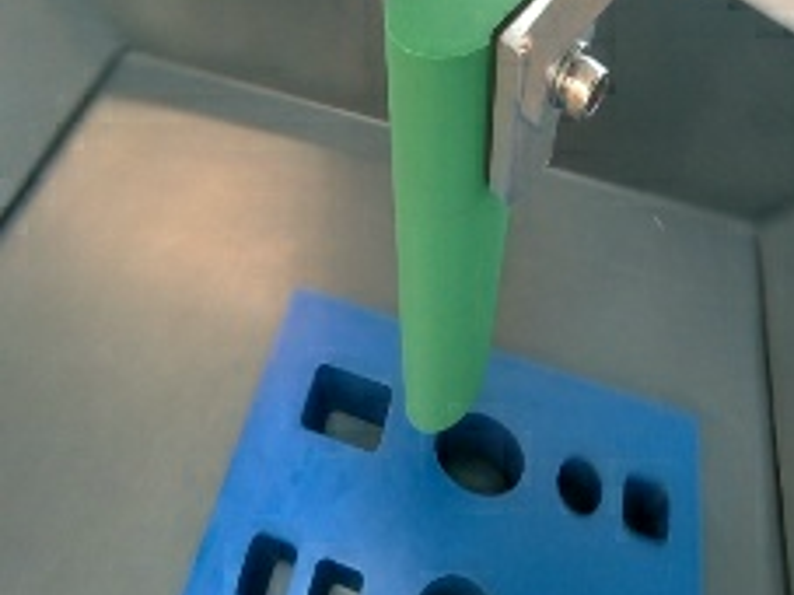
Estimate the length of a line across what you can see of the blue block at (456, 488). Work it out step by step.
Actual size ≈ 23.7 cm
Edges: (222, 488), (697, 488)
Size in the image = 697 - 222 = 475 px
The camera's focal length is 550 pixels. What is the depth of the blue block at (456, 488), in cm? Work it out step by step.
Depth = focal length * actual size / size in the image = 550 * 23.7 / 475 = 27.4 cm
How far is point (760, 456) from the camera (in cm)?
33.3
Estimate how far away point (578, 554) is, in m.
0.26
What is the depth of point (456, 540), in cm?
25.9
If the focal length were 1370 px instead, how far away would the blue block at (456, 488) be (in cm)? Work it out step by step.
Depth = focal length * actual size / size in the image = 1370 * 23.7 / 475 = 68.4 cm
